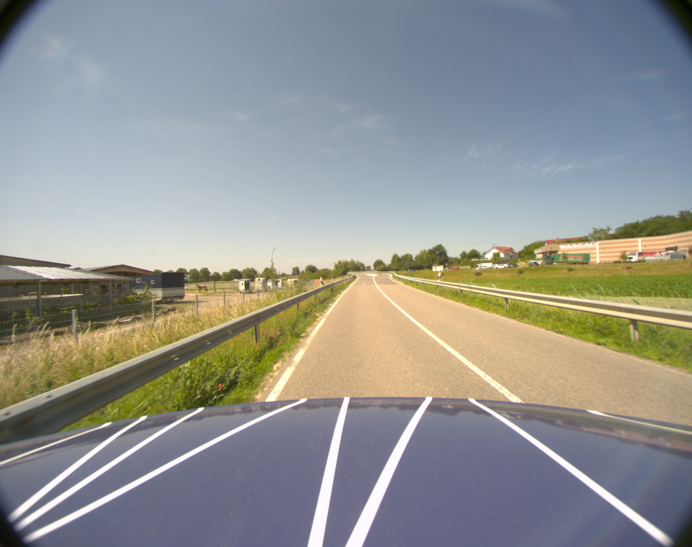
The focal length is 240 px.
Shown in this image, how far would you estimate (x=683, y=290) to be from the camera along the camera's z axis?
22.1m

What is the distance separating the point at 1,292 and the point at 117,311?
86.7 feet

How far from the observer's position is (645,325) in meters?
4.49

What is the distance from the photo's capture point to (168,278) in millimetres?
27786

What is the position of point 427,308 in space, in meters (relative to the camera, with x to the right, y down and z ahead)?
(3.51, 1.43, 10.71)

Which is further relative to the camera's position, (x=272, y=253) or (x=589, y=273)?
(x=589, y=273)

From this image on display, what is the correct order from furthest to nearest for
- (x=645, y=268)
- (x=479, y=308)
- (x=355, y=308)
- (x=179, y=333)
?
(x=645, y=268) → (x=355, y=308) → (x=479, y=308) → (x=179, y=333)

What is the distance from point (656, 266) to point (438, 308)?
7804cm

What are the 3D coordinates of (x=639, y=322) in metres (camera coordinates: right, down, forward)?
(5.49, 0.86, 4.57)

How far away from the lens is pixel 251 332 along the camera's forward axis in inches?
198

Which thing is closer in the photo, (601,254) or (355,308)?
(355,308)

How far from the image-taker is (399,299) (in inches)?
551

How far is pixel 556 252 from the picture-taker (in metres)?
68.3

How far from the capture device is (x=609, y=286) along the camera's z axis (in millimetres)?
29202

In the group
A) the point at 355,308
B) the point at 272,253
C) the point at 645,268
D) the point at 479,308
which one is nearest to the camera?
the point at 479,308

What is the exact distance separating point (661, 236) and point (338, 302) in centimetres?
9818

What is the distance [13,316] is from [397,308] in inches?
762

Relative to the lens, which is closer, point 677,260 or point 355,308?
point 355,308

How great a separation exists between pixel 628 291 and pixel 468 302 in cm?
2348

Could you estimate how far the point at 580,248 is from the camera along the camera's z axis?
71553 mm

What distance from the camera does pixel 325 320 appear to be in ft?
28.7

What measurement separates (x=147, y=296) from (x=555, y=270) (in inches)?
3241

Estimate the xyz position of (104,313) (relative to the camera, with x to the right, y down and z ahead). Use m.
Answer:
(-16.92, 2.60, 16.96)
